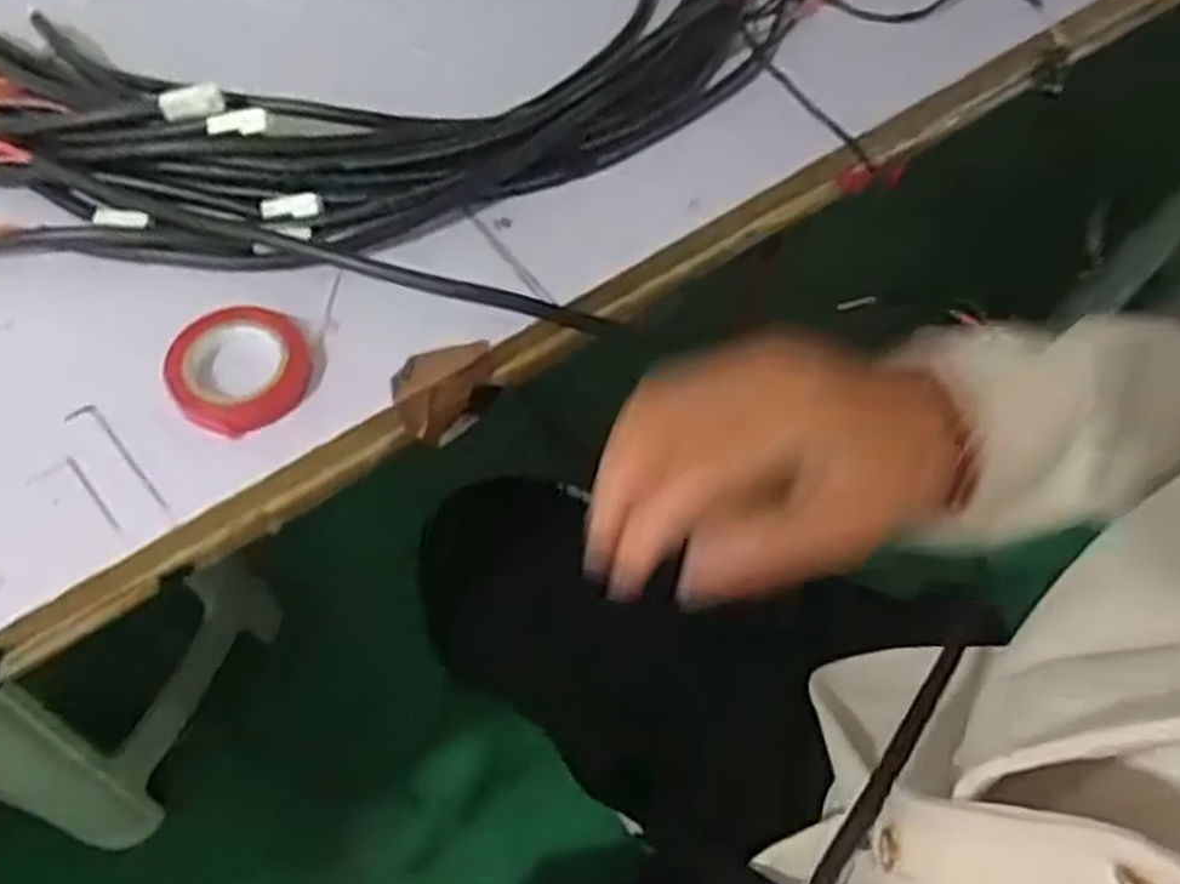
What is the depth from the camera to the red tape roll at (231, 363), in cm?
41.0
